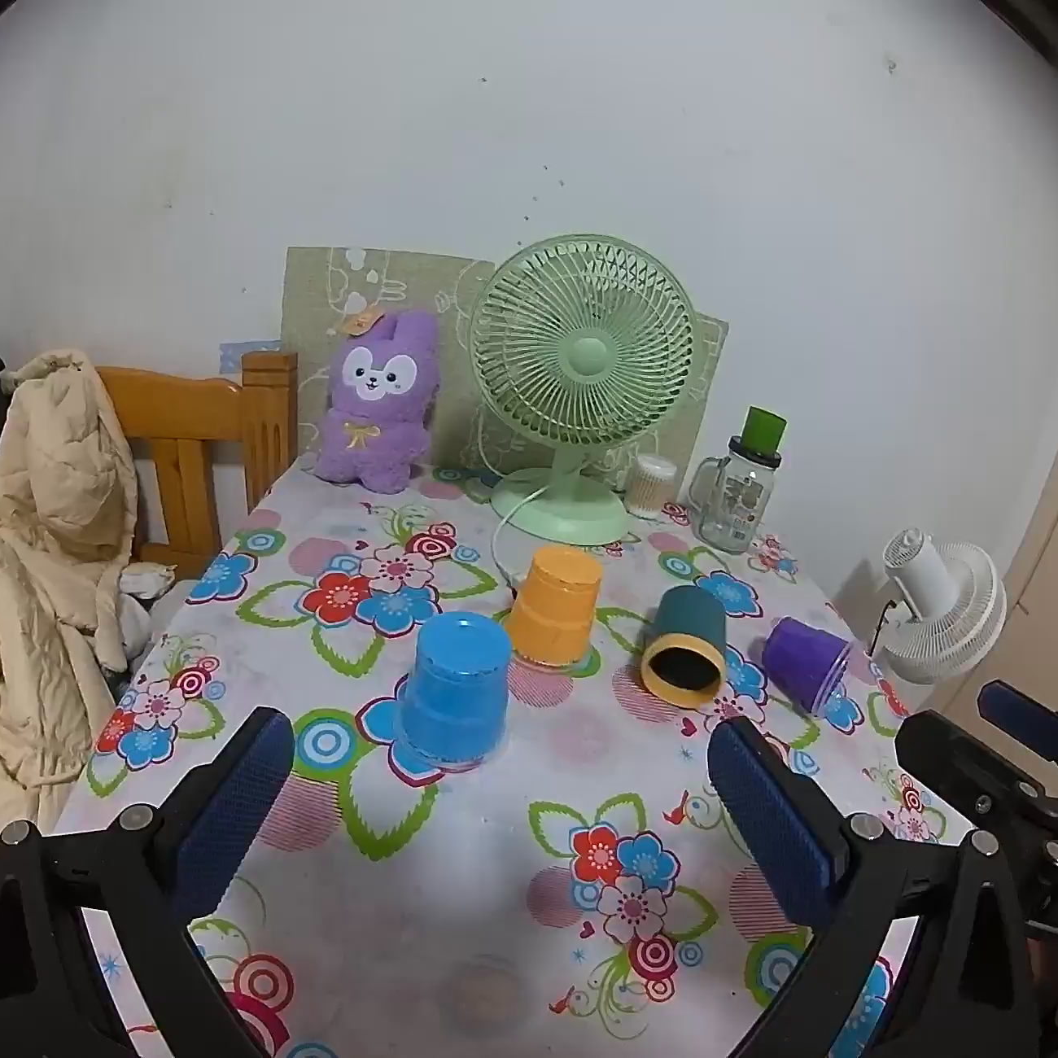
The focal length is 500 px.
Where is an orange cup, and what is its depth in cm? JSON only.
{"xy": [555, 605], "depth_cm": 35.5}
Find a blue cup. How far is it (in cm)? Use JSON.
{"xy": [453, 690], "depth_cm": 26.4}
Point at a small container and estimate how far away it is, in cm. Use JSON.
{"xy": [655, 485], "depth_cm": 63.0}
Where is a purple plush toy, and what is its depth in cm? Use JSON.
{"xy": [378, 408], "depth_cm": 54.5}
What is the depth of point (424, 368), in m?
0.56
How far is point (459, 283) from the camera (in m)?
0.56
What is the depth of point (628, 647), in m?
0.42
